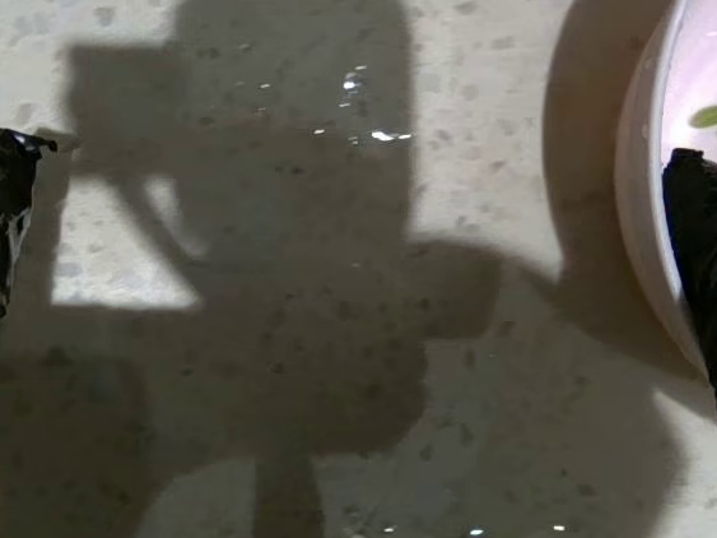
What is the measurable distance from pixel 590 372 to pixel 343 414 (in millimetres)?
51

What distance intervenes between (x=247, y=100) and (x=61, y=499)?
83mm

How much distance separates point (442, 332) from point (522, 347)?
1.7 cm

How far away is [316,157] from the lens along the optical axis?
163 millimetres

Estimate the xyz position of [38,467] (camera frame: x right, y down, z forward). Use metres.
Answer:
(-0.059, 0.037, 0.149)

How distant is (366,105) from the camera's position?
0.542 feet

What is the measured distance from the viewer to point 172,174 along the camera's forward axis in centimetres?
15.6

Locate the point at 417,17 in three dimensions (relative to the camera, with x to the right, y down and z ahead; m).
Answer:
(0.011, -0.051, 0.168)

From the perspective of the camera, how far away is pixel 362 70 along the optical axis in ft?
0.543

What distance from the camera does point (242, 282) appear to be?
159 mm

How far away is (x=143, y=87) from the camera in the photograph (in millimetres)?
155

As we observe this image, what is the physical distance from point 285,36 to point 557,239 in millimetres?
68

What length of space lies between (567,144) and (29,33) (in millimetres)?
109

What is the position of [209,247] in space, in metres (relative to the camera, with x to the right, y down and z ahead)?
(-0.029, -0.004, 0.158)

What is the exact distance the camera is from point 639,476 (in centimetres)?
17.8

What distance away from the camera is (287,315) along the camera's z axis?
16.1cm

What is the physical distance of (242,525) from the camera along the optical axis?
0.520 feet
